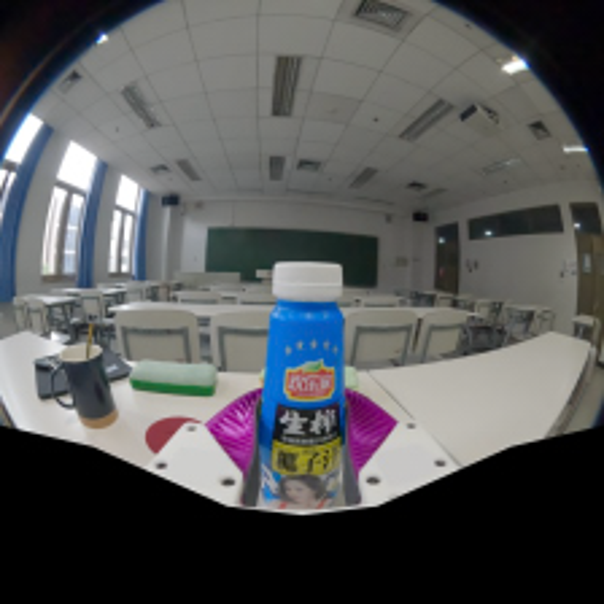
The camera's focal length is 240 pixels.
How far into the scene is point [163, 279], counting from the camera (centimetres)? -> 512 centimeters
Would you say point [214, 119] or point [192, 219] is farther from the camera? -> point [192, 219]
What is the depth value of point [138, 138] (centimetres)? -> 208 centimeters
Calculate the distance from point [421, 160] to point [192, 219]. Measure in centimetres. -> 541 centimeters
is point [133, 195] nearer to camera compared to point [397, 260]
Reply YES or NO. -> YES
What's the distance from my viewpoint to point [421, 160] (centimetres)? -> 291 centimeters
